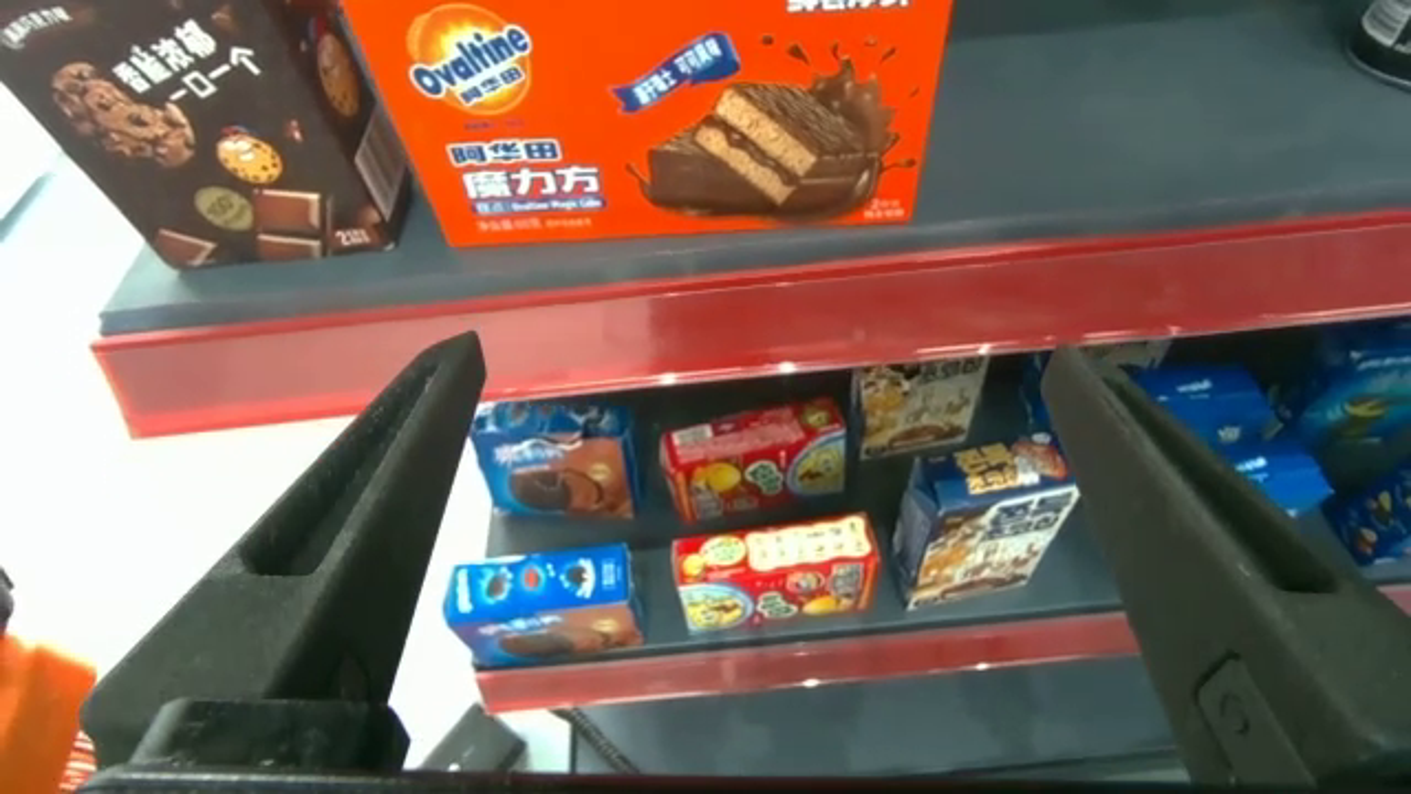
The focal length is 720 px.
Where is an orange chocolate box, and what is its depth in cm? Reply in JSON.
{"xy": [662, 111], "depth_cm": 21.6}
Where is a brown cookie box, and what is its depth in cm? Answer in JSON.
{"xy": [212, 122], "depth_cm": 21.7}
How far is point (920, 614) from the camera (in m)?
0.536
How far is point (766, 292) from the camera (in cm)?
24.3
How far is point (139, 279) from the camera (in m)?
0.256
